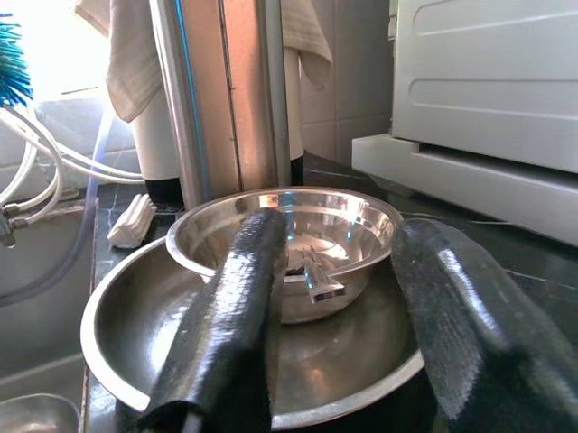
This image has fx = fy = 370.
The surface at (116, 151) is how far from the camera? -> 48.8 cm
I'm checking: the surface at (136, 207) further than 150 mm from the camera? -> yes
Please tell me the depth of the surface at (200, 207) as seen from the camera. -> 26.5 cm
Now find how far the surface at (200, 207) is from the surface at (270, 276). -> 20.8 cm
